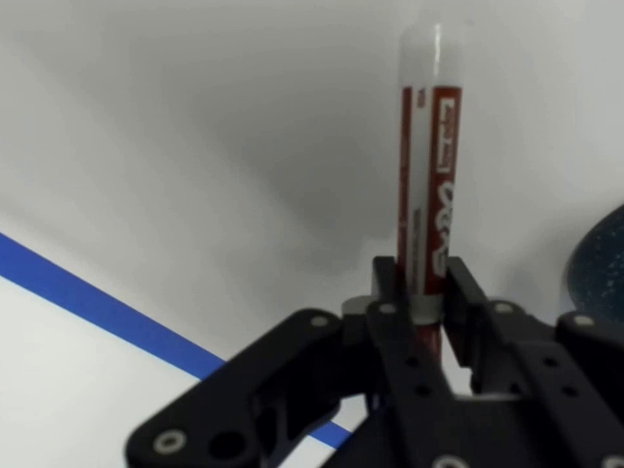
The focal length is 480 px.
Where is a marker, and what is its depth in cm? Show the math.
Location: (433, 43)
Edge pixels: (399, 177), (453, 181)
Span in pixels = √((453 - 399)² + (181 - 177)²) = 54 px
Physical span ≈ 1.6 cm
Depth = focal length × physical span / span in pixels = 480 × 1.6 / 54 = 14.2 cm
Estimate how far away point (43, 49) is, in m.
0.139
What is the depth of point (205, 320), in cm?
23.5
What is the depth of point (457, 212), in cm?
19.5
